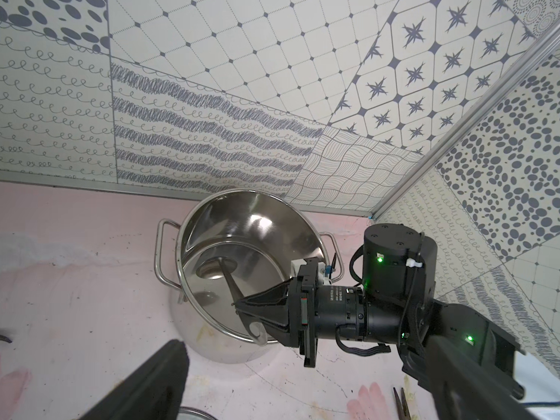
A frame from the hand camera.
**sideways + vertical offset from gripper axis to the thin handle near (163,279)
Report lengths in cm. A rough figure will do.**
Go 18 cm left and 13 cm down.

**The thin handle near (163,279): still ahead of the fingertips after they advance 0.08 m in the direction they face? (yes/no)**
Yes.

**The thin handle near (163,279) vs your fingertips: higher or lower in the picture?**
In the picture, the thin handle near (163,279) appears higher than the fingertips.

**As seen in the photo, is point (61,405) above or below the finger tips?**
In the photo, point (61,405) is below the finger tips.

